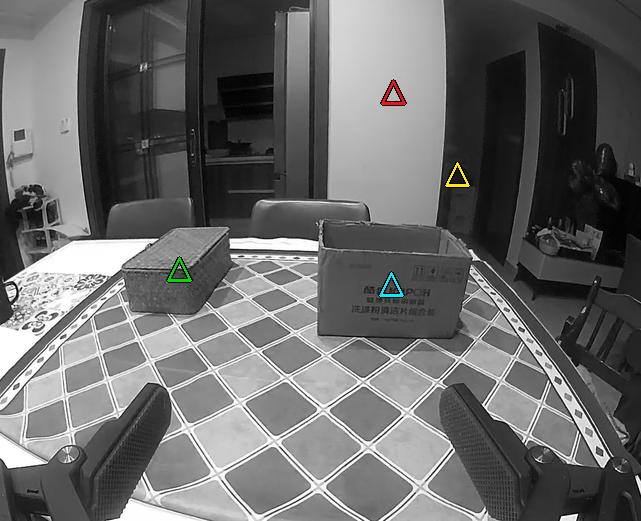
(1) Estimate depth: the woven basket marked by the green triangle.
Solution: 528 millimeters
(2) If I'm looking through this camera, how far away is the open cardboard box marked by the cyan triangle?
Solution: 470 millimeters
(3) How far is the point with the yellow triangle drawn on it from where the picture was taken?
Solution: 3556 millimeters
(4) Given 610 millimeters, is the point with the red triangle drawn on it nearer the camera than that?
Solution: No
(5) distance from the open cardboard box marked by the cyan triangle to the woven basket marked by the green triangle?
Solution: 351 millimeters
